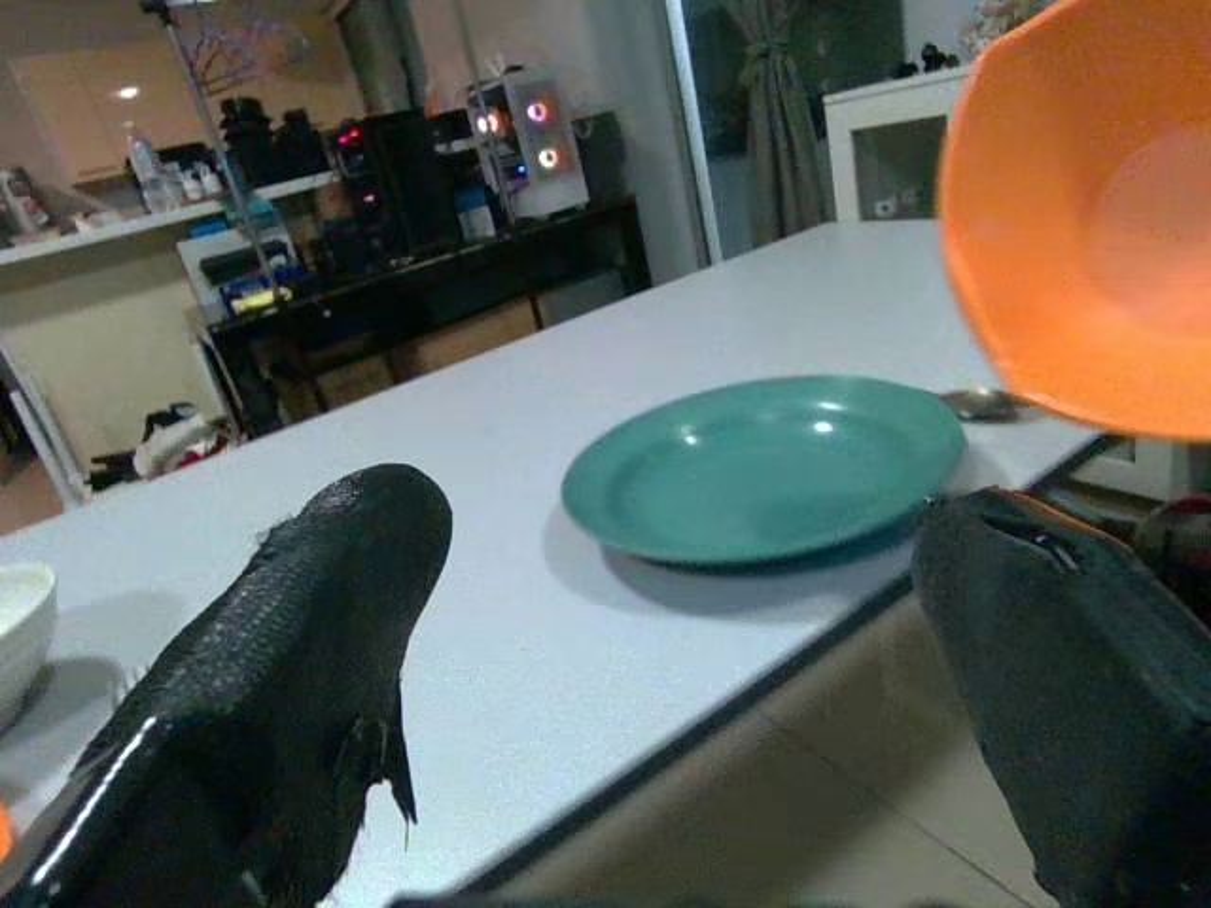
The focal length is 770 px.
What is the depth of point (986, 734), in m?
0.09
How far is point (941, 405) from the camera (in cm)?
42.5
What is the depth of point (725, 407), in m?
0.52
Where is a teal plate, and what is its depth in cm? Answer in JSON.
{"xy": [769, 464], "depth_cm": 45.5}
